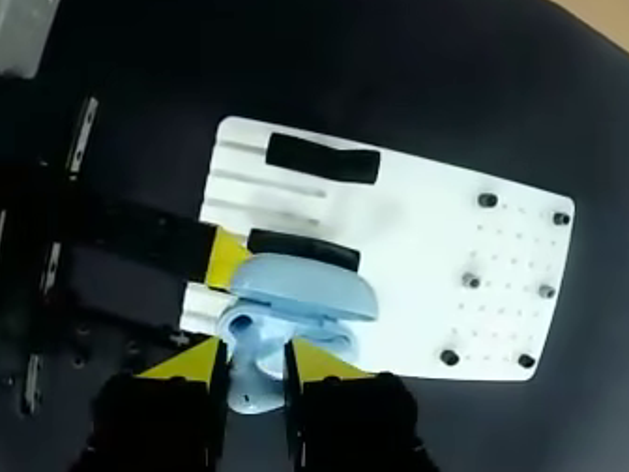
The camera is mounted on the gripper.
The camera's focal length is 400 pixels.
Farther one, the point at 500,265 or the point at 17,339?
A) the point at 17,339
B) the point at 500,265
B
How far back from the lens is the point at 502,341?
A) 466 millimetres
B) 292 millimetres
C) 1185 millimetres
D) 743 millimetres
B
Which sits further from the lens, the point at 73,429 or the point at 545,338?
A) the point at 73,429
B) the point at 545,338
B
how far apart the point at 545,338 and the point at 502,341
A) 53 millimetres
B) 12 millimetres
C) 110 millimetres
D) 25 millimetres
A
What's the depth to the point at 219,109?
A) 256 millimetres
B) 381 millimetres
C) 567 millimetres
A
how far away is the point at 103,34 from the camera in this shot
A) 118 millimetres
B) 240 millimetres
B
